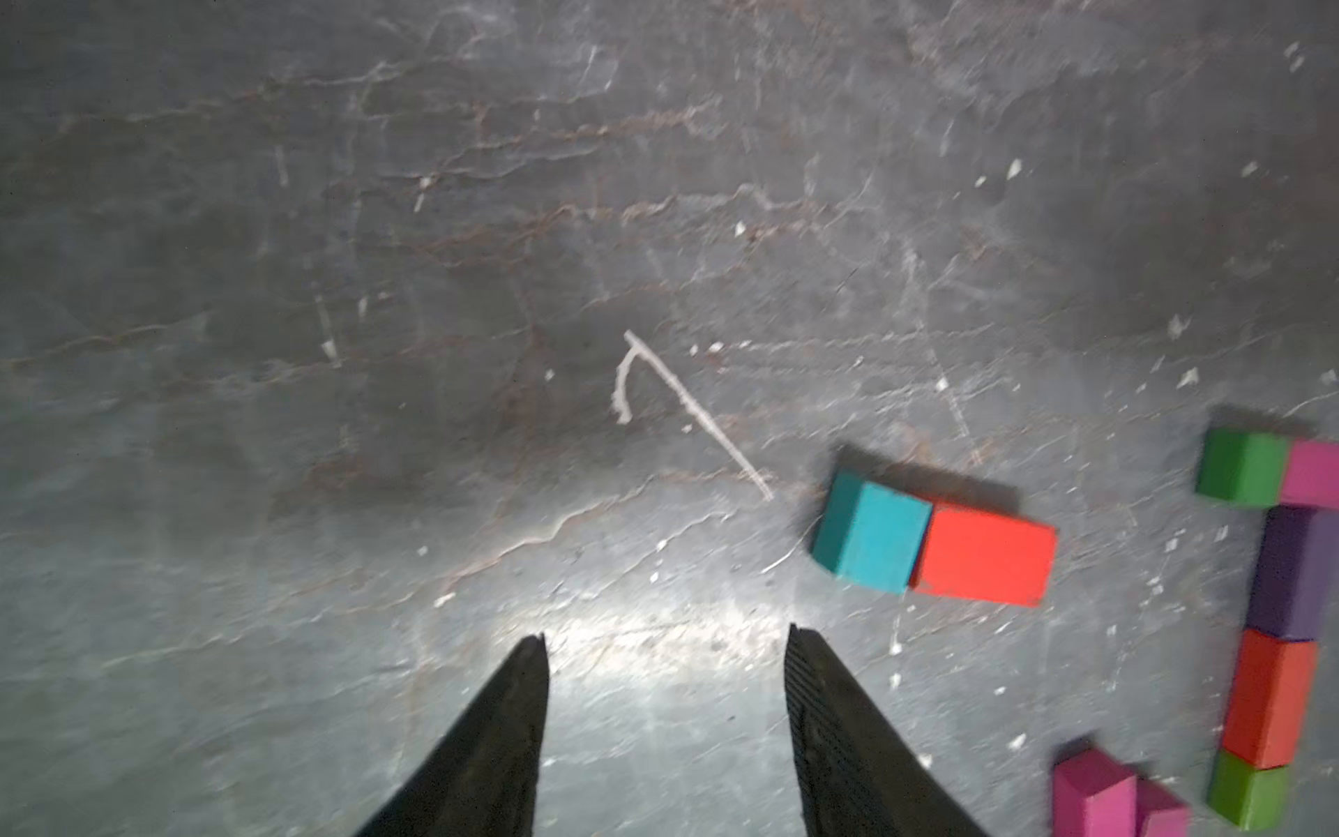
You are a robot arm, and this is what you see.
> Give your best guess for how wide the teal block at (872,530) is. In cm, please. Return JSON.
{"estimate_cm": 3.3}
> Measure the magenta block at (1090,782) to the teal block at (872,530), straight line. In cm, please. Return JSON.
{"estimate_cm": 17.1}
> How far off is the magenta block at (1090,782) from whoever took this picture (cm)? Return JSON.
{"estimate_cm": 20.1}
